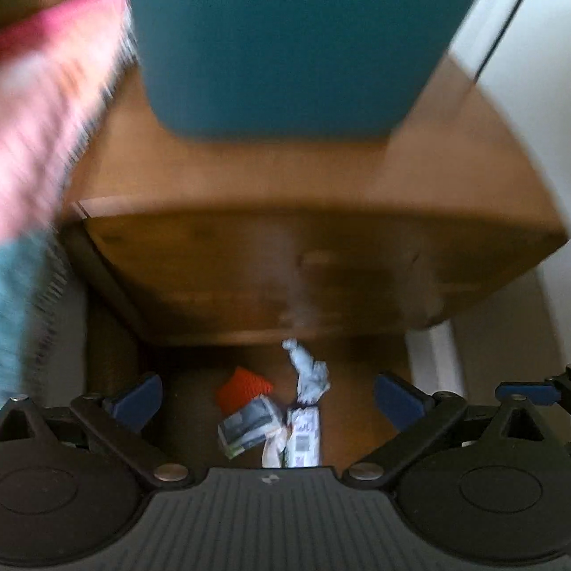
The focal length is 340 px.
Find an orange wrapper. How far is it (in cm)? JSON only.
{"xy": [244, 388], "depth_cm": 57.7}
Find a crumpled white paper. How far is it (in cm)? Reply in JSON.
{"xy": [308, 372], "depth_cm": 59.9}
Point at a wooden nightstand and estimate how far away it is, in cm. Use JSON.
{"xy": [317, 195], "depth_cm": 19.5}
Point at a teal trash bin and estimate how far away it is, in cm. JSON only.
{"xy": [286, 67], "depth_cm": 14.2}
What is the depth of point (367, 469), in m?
0.061
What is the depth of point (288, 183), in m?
0.194
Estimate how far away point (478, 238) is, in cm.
25.0
